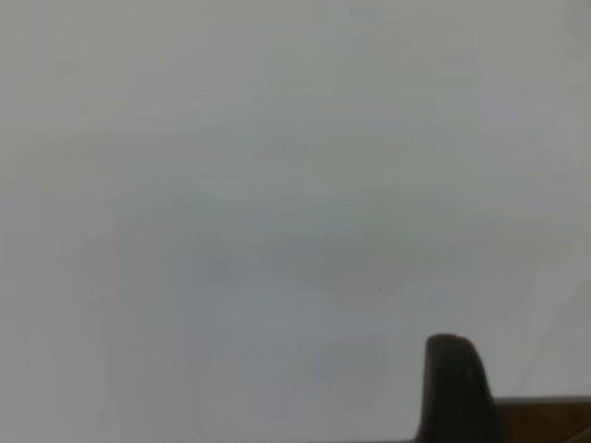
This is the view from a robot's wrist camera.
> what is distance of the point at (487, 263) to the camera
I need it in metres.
Estimated at 0.485 m.
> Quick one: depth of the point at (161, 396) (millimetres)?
That's 458 mm.
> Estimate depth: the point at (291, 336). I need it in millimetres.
It's about 470 mm away.
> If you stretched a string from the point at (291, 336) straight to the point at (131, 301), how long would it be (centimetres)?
Around 10.7 cm, point to point.
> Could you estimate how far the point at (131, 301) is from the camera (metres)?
The point at (131, 301) sits about 0.485 m away.
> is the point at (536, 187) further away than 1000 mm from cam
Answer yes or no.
no
